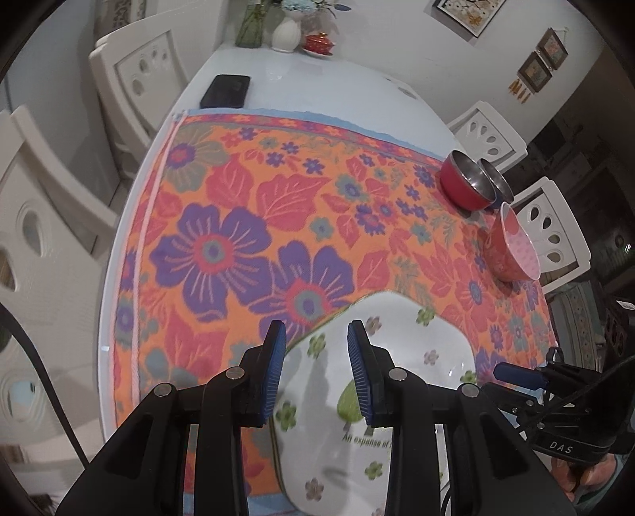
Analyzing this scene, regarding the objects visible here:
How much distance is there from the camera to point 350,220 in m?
0.277

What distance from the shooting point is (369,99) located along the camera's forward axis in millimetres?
526

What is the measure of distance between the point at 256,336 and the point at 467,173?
0.465 m

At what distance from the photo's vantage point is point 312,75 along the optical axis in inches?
19.99

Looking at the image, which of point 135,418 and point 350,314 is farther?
point 350,314

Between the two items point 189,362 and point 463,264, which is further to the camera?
point 463,264

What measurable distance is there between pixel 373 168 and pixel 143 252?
32.4cm

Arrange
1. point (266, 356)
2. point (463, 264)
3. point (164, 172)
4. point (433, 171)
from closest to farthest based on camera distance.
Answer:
1. point (266, 356)
2. point (164, 172)
3. point (463, 264)
4. point (433, 171)

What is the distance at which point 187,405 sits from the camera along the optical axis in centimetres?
6.5

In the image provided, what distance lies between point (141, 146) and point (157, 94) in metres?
0.163

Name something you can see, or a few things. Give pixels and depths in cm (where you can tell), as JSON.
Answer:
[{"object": "red steel bowl", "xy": [468, 181], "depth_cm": 32.0}, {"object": "dark steel bowl", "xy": [497, 179], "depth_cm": 43.3}, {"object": "pink patterned bowl", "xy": [516, 245], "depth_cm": 35.3}, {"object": "green glass vase", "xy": [250, 27]}, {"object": "tree", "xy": [349, 405], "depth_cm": 16.2}, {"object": "red lidded dish", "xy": [318, 43]}]

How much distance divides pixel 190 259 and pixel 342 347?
14.8cm

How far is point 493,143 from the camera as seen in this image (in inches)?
27.32

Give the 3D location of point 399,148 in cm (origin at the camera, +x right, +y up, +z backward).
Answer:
(16.3, 22.5, -41.2)

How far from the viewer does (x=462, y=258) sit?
0.321 metres

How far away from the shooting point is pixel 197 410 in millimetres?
64

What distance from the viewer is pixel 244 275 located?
0.208 meters

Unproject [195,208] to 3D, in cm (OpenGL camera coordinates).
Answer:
(-12.0, 5.6, -22.0)
